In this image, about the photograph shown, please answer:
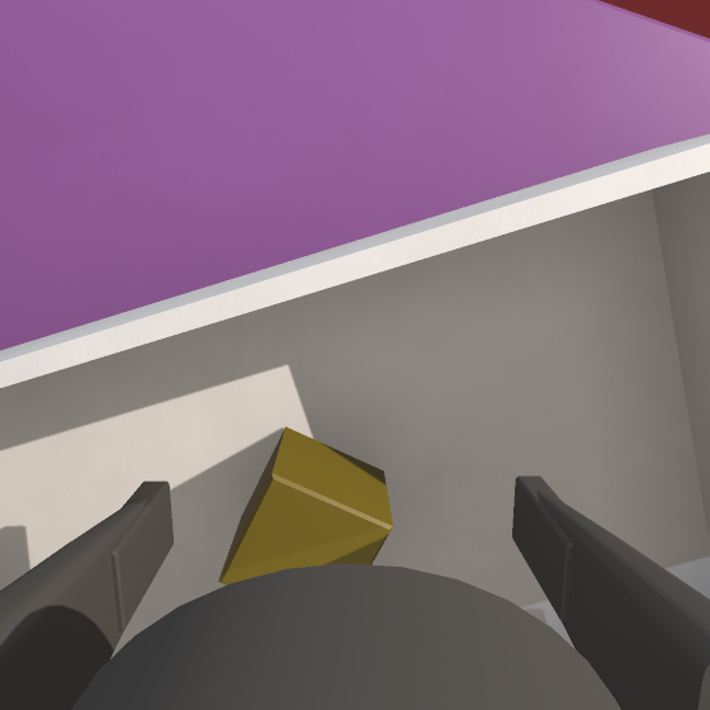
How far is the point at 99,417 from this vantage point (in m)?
0.188

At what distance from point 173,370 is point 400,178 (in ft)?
0.331

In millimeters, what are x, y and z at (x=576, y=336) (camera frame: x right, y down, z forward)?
(77, -6, 184)

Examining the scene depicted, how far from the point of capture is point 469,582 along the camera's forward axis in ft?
0.675

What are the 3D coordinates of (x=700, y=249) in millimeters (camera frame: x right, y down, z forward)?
(103, -31, 158)

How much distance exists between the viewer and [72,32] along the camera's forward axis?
16.2 centimetres

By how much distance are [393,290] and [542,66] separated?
0.275 ft

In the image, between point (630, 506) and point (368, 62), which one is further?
point (630, 506)

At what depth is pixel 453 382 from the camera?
0.614 feet

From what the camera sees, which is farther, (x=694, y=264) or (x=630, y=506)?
(x=630, y=506)

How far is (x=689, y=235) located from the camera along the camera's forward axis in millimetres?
162

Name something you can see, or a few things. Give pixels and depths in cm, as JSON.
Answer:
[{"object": "block", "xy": [309, 512], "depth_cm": 15.4}, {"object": "bin", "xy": [402, 387], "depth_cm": 18.7}]

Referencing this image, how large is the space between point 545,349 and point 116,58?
0.168m

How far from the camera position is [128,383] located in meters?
0.185

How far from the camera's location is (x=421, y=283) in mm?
179

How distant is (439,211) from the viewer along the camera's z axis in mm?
177

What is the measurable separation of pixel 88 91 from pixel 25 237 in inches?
2.02
